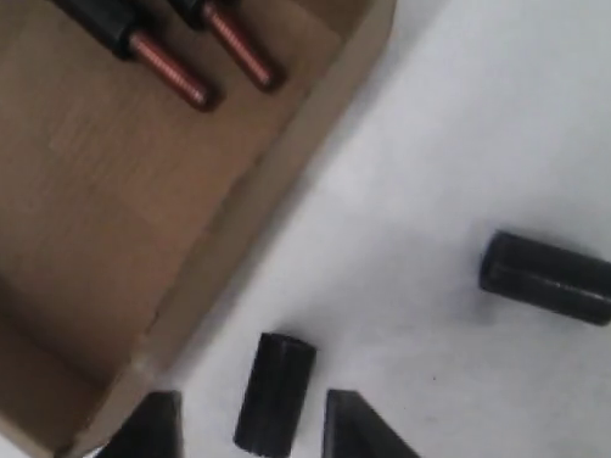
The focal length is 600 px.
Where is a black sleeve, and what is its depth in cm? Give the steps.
Location: (275, 395)
Endpoints: (258, 456), (290, 336)
Size in pixels = sqrt((290 - 258)**2 + (456 - 336)**2) = 124 px
Real size ~ 3.5 cm
Depth = focal length * real size / size in pixels = 600 * 3.5 / 124 = 16.9 cm
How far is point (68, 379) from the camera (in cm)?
19.1
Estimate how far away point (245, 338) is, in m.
0.188
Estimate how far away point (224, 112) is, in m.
0.190
